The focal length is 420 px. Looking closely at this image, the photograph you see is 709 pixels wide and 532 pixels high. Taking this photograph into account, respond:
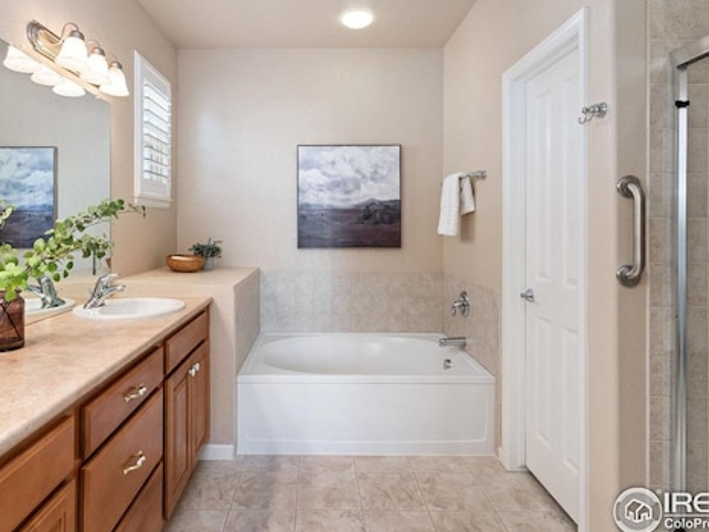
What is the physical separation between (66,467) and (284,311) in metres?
2.25

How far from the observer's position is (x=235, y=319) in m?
2.30

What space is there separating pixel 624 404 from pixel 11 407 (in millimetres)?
1745

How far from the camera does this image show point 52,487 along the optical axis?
90 centimetres

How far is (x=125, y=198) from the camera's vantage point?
228cm

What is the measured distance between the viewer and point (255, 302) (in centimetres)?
298

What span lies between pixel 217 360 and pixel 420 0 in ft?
7.89

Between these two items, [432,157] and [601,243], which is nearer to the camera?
[601,243]

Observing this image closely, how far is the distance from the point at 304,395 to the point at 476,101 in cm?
203

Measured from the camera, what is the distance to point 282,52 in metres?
3.06

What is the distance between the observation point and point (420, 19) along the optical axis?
8.89 feet

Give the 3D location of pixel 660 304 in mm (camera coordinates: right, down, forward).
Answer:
(994, 118, 1511)

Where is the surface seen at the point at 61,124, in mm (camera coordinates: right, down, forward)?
(-1246, -602, 1641)

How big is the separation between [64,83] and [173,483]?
1.75m

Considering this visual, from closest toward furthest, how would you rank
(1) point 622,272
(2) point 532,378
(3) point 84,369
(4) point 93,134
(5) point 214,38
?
(3) point 84,369, (1) point 622,272, (4) point 93,134, (2) point 532,378, (5) point 214,38

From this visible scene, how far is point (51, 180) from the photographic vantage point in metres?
1.55

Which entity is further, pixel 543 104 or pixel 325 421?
pixel 325 421

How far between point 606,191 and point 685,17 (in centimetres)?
62

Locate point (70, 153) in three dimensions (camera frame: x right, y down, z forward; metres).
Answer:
(-1.25, -0.50, 1.71)

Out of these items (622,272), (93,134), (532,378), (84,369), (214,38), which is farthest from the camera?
(214,38)

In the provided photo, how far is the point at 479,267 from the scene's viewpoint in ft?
8.67

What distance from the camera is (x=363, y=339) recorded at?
10.4 ft

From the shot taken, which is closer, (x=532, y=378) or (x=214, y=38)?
(x=532, y=378)
